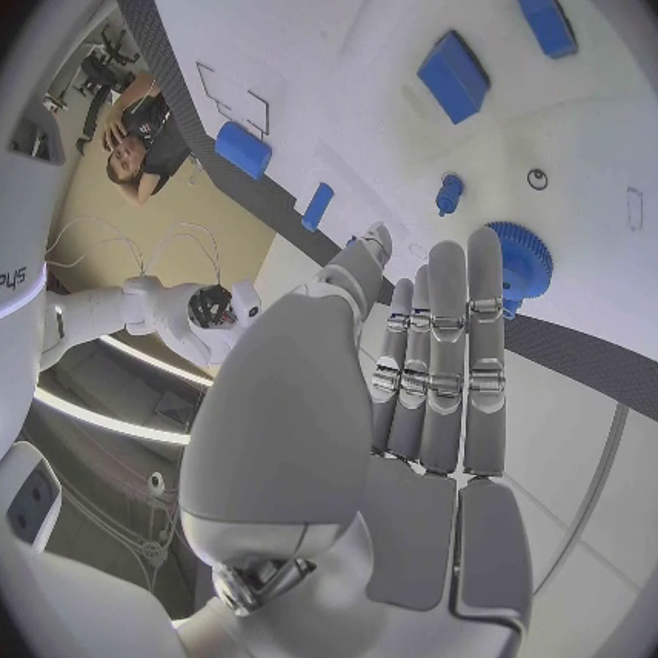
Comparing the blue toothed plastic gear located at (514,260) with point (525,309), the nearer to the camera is the blue toothed plastic gear located at (514,260).
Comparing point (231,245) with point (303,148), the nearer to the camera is point (303,148).
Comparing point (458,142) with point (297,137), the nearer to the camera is point (458,142).
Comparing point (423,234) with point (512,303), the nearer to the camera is point (512,303).
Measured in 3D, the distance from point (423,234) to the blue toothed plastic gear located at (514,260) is 3 inches.
